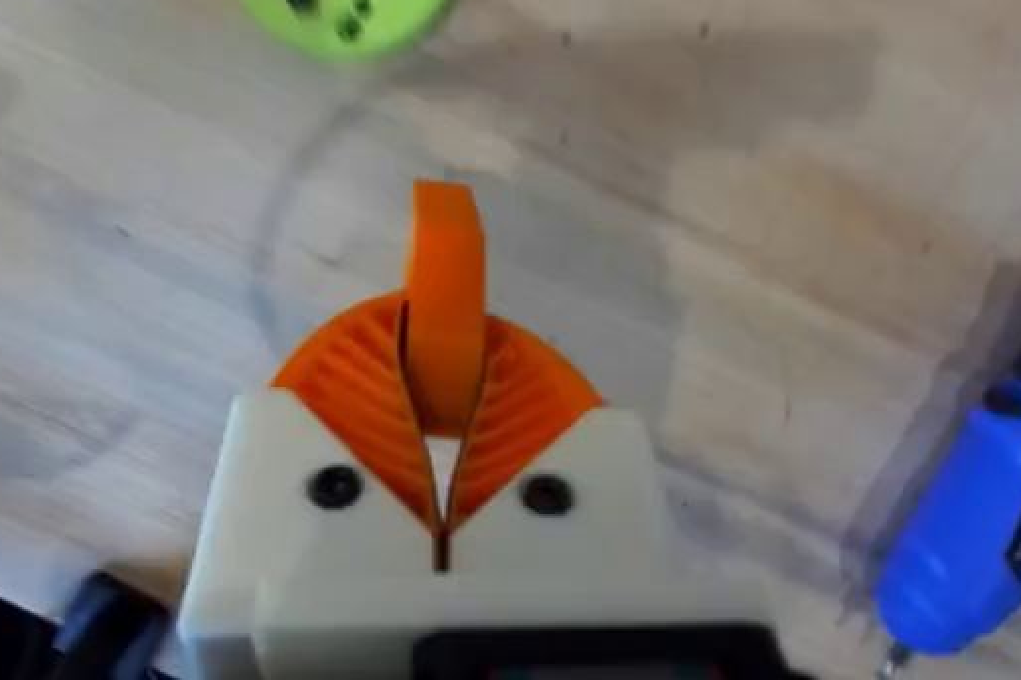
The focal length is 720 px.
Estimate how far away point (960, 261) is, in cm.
28.6
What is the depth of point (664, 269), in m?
0.296
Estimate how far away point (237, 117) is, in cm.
29.2
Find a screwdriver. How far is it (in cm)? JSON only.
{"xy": [962, 558], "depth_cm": 27.7}
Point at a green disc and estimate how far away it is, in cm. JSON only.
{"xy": [354, 14], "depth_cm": 25.9}
